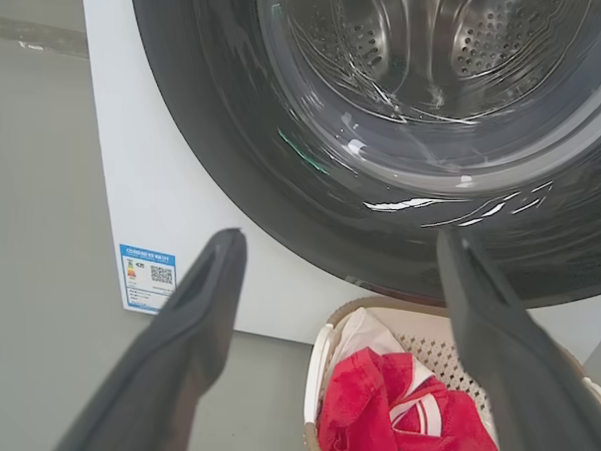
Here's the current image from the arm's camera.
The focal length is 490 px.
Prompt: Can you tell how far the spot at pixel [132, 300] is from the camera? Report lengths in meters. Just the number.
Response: 0.664

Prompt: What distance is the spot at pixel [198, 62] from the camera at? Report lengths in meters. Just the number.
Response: 0.411

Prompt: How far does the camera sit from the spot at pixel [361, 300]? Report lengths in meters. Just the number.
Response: 0.566

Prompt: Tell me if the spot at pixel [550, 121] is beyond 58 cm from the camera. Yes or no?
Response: no

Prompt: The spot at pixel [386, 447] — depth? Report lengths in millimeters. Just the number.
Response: 503

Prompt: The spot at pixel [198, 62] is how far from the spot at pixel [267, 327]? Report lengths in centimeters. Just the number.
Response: 36.7

